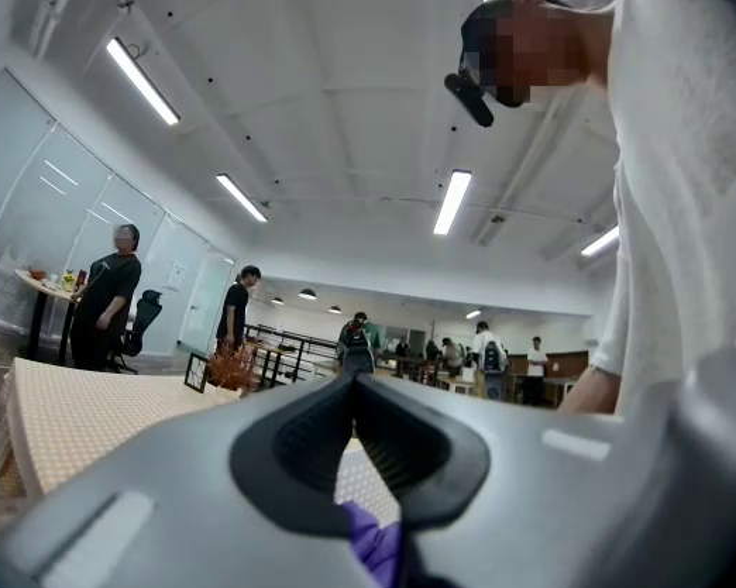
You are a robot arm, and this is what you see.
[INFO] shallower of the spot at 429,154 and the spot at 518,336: the spot at 429,154
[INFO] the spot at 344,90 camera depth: 1.84 m
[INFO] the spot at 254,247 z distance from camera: 4.59 m
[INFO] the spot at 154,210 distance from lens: 2.20 m
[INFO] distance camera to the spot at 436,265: 4.16 m
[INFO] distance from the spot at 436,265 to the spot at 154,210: 5.11 m
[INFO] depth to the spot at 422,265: 4.18 m
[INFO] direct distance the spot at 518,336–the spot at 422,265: 3.53 m
